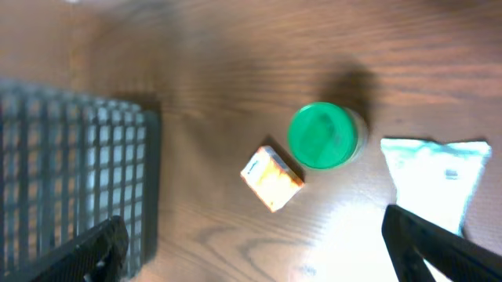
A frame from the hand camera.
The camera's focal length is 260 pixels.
[request] Do we move right or left to line up with the grey plastic basket @ (81, 139)?
[reply] left
[request] The grey plastic basket @ (81, 139) is how far from the camera? [cm] Just the number.
[reply] 36.2
